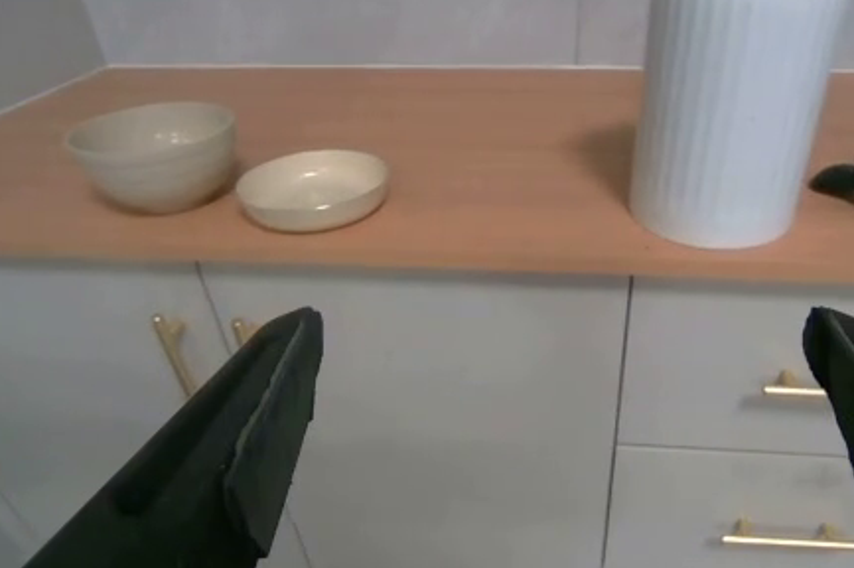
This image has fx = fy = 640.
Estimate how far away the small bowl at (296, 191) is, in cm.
52.1
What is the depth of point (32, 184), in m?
0.589
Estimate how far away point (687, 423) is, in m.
0.564
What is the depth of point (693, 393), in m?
0.543
